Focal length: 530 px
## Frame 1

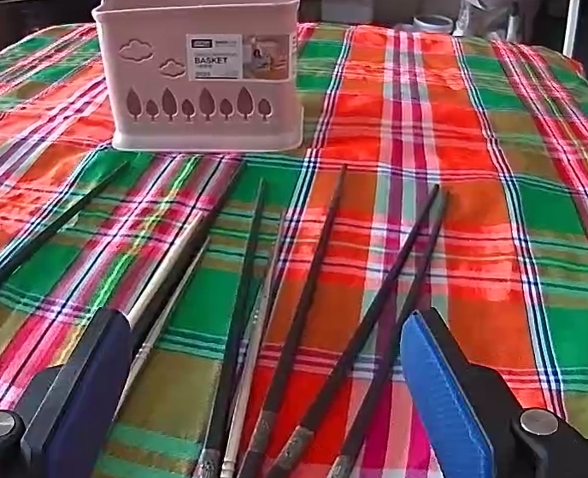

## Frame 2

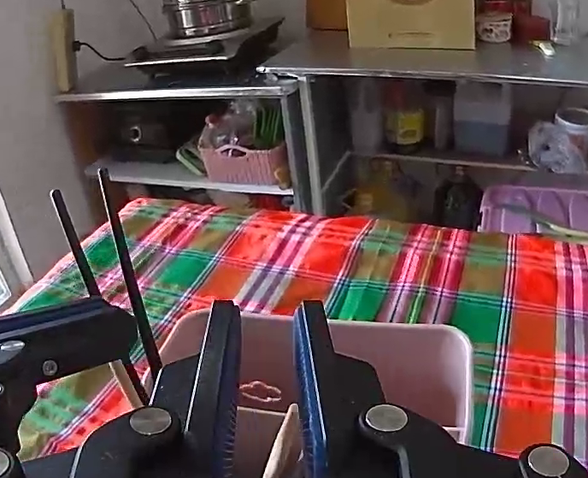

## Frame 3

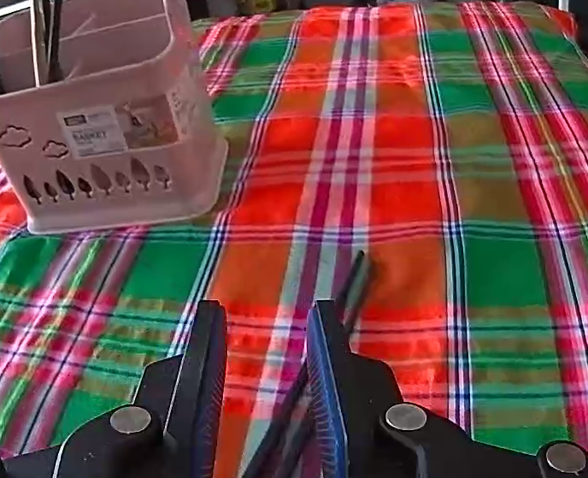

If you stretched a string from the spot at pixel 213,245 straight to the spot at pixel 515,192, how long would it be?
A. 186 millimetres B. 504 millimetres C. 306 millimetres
A.

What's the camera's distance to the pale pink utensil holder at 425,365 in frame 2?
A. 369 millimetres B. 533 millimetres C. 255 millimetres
C.

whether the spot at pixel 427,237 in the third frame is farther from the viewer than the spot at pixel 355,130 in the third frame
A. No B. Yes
A.

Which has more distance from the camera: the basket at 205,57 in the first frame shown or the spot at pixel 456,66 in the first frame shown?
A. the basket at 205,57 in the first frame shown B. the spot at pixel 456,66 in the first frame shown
B.

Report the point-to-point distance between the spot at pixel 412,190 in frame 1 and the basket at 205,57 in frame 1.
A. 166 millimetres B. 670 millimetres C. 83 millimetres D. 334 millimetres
A.

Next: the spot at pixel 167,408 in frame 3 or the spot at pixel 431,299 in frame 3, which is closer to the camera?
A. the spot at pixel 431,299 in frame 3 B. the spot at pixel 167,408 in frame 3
B.

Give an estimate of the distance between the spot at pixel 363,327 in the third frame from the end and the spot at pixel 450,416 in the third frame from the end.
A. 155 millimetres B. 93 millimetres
A.

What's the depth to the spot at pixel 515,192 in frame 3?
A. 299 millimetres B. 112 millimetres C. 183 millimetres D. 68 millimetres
A.

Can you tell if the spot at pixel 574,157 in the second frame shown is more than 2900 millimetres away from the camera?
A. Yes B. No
B.

